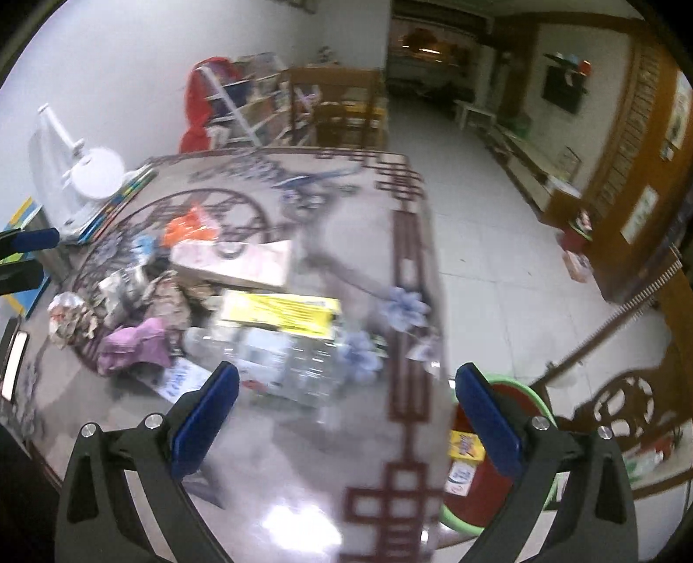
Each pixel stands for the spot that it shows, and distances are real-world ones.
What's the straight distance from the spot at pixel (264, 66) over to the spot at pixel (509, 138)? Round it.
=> 272 cm
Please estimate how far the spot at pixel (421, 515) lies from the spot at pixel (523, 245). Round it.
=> 198 cm
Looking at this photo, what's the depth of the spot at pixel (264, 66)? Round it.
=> 118 cm
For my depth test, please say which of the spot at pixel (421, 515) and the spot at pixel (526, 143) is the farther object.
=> The spot at pixel (526, 143)
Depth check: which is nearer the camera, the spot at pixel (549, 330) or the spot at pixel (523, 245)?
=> The spot at pixel (549, 330)
